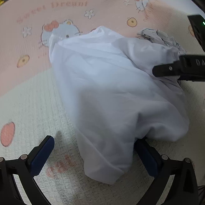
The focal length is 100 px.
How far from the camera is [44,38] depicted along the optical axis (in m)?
0.281

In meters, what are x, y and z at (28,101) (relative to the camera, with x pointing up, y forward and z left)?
(0.005, 0.181, 0.175)

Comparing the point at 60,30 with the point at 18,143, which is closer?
the point at 18,143

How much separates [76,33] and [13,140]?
0.446m

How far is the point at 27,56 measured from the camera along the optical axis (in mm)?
281

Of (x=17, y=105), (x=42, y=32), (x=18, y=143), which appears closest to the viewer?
(x=18, y=143)

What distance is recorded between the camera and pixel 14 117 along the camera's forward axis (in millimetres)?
159

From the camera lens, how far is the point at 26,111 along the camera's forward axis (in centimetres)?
16.5

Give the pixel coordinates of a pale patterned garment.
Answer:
(158, 36)

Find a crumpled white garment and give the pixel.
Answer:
(110, 94)

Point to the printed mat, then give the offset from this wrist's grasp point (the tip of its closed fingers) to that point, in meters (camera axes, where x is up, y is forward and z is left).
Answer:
[32,110], offset (0.025, 0.038, 0.138)

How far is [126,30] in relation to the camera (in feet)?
1.190

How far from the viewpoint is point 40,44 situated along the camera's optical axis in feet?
0.932

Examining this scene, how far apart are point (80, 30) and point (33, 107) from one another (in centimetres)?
37.4

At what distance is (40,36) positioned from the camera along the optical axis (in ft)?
0.884

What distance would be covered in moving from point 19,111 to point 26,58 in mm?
269

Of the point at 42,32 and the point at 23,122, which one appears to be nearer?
the point at 23,122

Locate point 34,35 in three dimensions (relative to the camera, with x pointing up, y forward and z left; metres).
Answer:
(0.289, 0.257, 0.274)

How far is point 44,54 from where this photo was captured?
0.974 feet

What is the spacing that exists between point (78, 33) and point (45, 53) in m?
0.167
